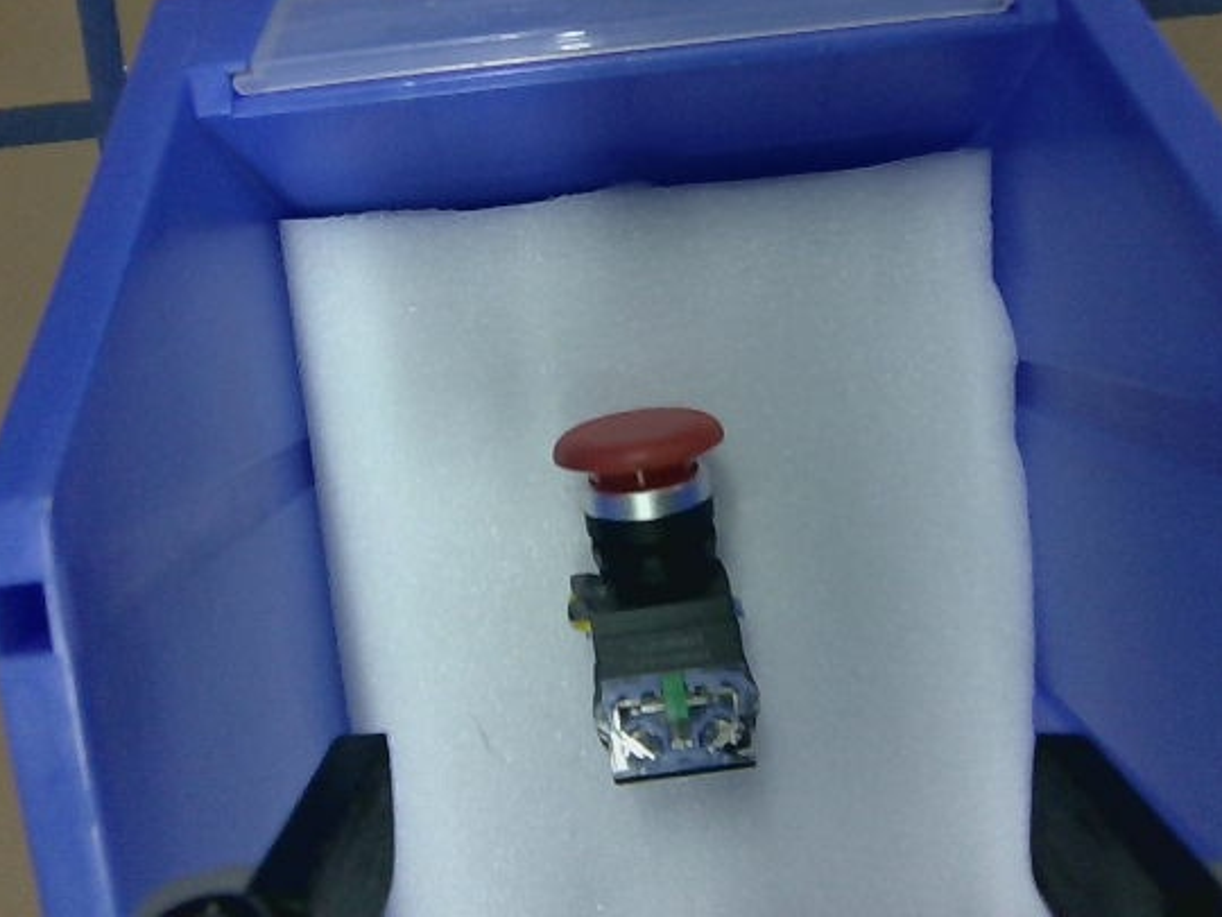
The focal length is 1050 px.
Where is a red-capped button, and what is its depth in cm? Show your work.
Pixel: (630, 451)
Opposite edges: (555, 459), (720, 440)
Size in the image = √((720 − 555)² + (459 − 440)²) = 166 px
Real size ≈ 3.6 cm
Depth = focal length × real size / size in the image = 1050 × 3.6 / 166 = 22.8 cm
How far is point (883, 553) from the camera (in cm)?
25.9
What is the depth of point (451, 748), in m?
0.262
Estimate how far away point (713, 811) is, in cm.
26.6
